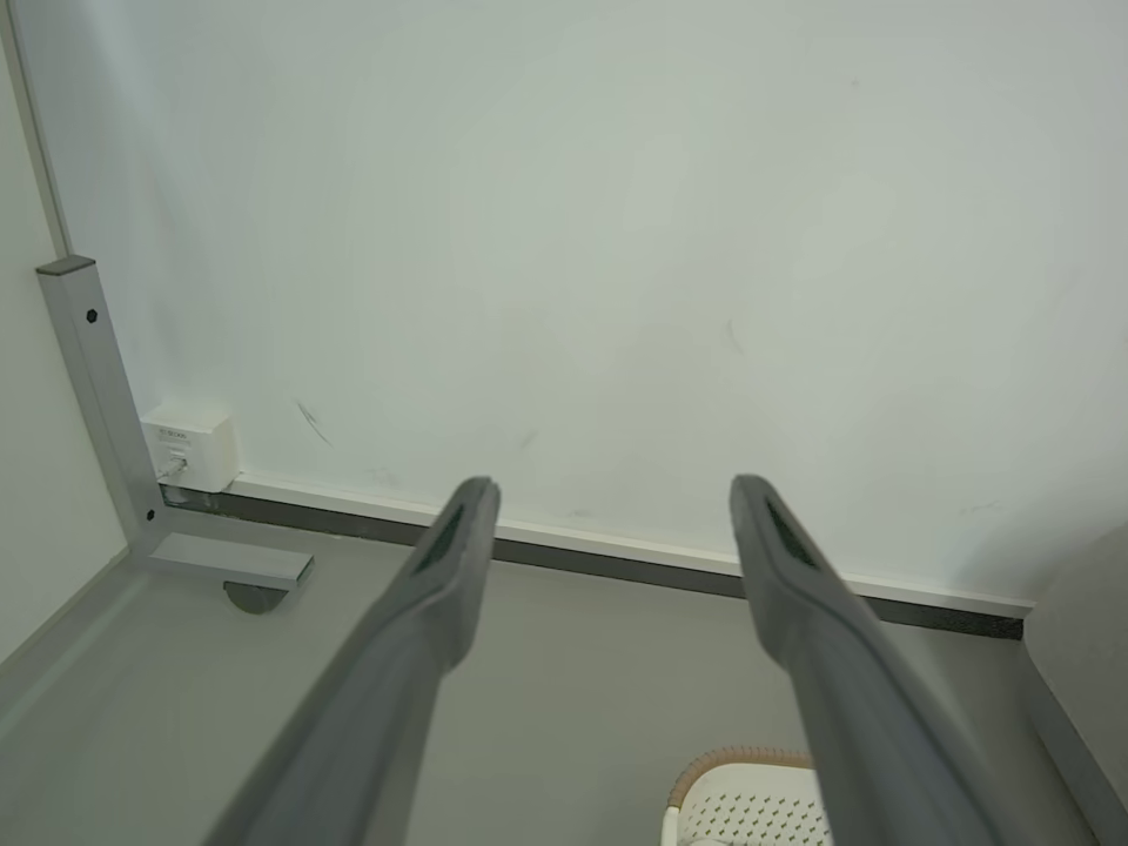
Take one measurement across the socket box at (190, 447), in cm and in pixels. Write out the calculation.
True size ≈ 10.0 cm
Endpoints: (190, 408), (190, 489)
Size in pixels = 489 - 408 = 81 px
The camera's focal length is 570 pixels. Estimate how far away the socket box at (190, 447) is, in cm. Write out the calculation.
Distance = focal length * true size / size in pixels = 570 * 10.0 / 81 = 70.4 cm
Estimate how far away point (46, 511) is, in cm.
48.5
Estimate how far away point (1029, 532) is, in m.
0.72
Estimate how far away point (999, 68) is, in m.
0.47
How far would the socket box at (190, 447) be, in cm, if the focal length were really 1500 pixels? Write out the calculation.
Distance = focal length * true size / size in pixels = 1500 * 10.0 / 81 = 185.2 cm
